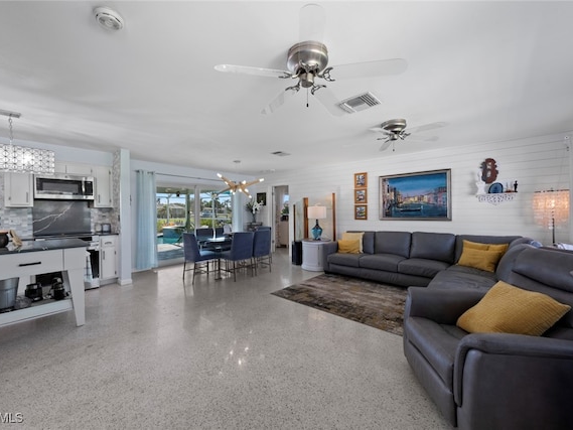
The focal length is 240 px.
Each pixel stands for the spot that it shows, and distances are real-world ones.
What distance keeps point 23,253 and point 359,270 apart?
4602mm

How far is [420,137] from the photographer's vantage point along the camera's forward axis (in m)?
3.48

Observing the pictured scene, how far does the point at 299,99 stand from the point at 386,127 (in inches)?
53.8

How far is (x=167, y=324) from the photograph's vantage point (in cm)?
276

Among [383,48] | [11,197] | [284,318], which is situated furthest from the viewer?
[11,197]

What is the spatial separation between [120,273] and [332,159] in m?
4.81

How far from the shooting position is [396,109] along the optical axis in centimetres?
283

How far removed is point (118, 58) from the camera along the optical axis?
1.77 meters

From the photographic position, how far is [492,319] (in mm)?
1604

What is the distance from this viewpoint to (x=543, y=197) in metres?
3.67

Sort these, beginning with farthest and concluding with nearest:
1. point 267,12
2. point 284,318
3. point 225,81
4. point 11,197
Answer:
point 11,197 > point 284,318 > point 225,81 > point 267,12

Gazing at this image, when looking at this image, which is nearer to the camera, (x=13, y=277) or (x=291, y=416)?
(x=291, y=416)

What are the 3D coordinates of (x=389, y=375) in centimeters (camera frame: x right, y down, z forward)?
(81, 127, 197)

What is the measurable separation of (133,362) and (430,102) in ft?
12.6

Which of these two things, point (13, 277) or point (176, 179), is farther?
point (176, 179)

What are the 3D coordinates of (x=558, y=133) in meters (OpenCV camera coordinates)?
(3.95, -1.19, 3.75)

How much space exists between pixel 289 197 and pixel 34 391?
5874 millimetres

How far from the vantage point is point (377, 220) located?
5.47 meters

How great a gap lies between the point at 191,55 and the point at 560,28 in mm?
2456

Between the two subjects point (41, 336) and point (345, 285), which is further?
point (345, 285)

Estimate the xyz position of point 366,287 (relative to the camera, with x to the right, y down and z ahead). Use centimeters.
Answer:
(134, 123, 420)

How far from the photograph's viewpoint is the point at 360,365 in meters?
2.09

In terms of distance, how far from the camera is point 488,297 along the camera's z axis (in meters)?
1.81
